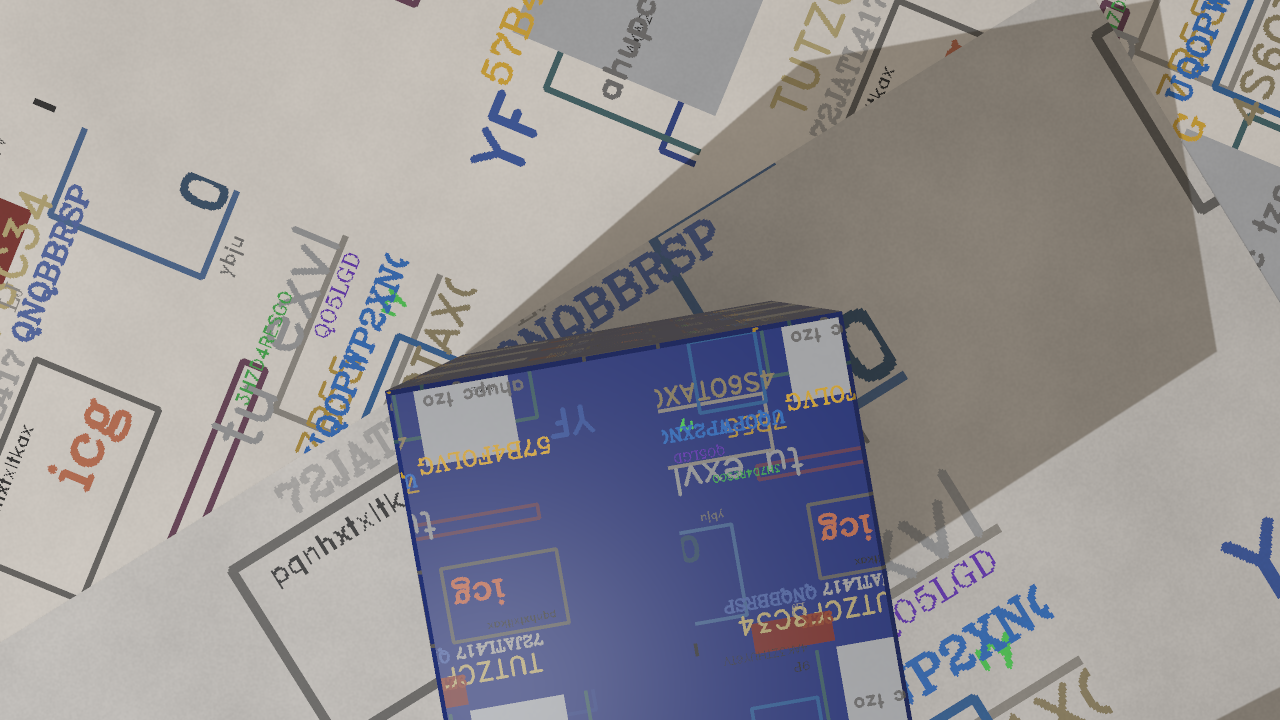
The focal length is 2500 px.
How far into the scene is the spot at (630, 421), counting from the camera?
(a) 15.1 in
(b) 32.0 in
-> a
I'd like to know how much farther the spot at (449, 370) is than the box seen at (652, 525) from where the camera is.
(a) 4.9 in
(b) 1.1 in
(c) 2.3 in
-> c
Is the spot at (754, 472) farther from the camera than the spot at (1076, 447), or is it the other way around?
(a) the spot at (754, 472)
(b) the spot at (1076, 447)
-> b
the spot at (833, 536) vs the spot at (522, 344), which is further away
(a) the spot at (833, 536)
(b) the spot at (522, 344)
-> b
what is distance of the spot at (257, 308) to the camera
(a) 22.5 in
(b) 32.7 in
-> a
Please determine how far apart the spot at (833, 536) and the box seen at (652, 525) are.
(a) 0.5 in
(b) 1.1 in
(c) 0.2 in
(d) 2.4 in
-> b
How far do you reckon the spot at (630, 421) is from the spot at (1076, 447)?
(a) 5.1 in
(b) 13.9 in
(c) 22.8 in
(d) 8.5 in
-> d
